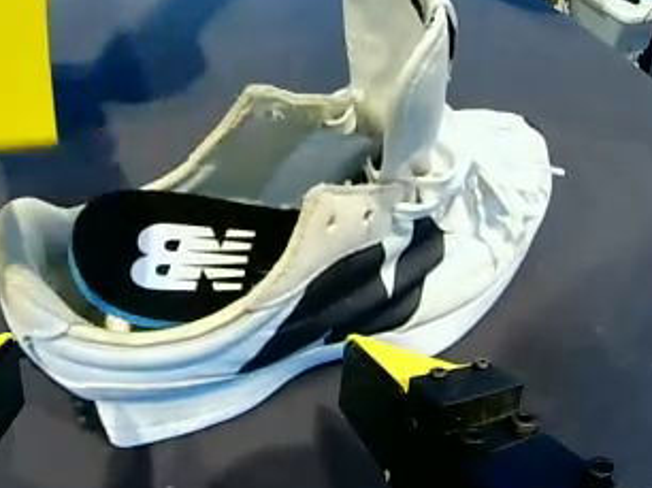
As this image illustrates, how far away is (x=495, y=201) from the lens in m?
0.203

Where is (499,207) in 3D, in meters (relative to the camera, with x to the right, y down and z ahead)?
(0.084, -0.014, 0.204)

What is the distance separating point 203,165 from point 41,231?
0.070 metres

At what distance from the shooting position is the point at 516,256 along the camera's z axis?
0.714 ft

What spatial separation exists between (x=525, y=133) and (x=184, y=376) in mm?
213

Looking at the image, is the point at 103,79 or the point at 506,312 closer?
the point at 506,312

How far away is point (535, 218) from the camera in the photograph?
21.6cm

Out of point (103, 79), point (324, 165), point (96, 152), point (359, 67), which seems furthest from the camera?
point (103, 79)

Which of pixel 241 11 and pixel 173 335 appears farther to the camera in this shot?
pixel 241 11

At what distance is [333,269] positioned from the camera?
0.512ft

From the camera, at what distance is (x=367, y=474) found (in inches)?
7.53

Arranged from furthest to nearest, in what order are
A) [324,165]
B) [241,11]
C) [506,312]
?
[241,11], [506,312], [324,165]

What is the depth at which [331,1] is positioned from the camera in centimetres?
45.5

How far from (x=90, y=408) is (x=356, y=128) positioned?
18.6 centimetres

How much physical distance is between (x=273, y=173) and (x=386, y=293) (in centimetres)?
6.9

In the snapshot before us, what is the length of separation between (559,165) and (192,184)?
27.0 cm

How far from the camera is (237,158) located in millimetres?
178

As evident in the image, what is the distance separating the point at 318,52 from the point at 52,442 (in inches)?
14.63

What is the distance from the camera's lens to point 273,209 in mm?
185

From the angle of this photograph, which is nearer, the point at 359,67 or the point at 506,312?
the point at 359,67

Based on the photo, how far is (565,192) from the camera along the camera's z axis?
0.956 feet

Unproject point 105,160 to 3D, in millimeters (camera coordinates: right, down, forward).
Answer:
(-164, -61, 304)

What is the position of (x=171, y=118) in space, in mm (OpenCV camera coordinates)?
(-121, -100, 333)
